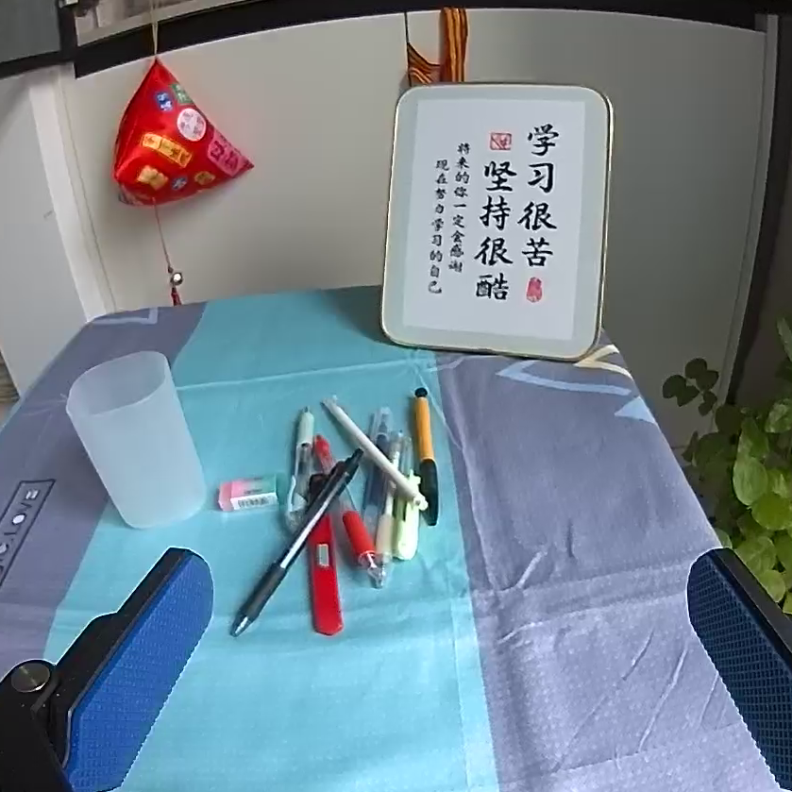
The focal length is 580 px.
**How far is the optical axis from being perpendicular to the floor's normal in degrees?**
34 deg

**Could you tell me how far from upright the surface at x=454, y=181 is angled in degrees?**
25 deg

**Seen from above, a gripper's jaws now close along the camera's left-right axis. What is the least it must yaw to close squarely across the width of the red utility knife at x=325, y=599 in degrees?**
4 deg

